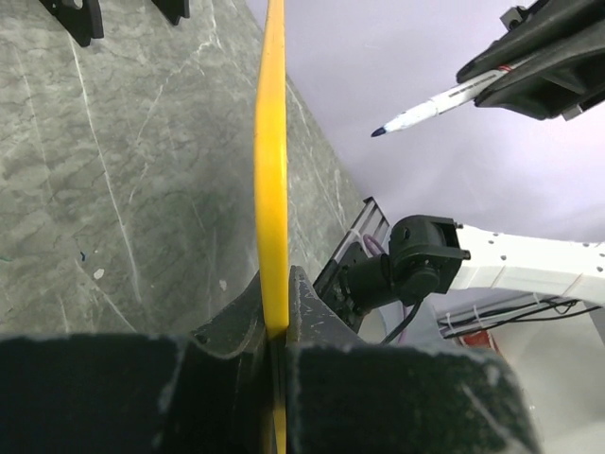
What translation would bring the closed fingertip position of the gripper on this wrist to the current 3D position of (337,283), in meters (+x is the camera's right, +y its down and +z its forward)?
(0.051, 0.050, 0.318)

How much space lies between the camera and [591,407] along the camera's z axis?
2.638 ft

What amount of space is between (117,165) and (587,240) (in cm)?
74.3

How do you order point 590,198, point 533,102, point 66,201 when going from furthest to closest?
1. point 590,198
2. point 66,201
3. point 533,102

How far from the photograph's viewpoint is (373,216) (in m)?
0.709

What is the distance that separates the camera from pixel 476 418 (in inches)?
1.19

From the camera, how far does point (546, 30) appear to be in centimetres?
18.0

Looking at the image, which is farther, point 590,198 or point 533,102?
point 590,198

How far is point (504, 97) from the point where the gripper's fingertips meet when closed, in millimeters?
147

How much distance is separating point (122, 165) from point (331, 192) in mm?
361

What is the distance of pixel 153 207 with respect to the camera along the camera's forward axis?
294 mm

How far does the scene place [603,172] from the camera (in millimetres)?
592

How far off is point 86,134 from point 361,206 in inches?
19.23

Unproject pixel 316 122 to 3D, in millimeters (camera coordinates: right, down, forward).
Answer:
(27, -194, 671)

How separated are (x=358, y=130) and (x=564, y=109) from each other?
49.0cm

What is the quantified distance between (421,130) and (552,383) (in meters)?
0.644

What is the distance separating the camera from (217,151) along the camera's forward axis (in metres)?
0.394

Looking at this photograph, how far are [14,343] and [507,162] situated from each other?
0.720 meters

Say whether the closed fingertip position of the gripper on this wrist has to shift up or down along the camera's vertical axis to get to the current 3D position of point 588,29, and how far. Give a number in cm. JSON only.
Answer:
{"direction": "up", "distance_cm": 11.2}

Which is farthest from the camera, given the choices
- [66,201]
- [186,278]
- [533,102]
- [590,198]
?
[590,198]

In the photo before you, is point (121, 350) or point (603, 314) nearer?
point (121, 350)

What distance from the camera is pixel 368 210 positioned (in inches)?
27.30

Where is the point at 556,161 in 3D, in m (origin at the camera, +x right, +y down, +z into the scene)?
(0.423, -0.113, 0.607)

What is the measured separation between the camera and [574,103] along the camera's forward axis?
215 millimetres

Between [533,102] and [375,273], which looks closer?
[533,102]

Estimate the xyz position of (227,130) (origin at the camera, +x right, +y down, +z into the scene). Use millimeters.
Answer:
(-85, -114, 426)

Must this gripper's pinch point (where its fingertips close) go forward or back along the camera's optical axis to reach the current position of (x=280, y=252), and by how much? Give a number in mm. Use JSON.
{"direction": "back", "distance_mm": 78}
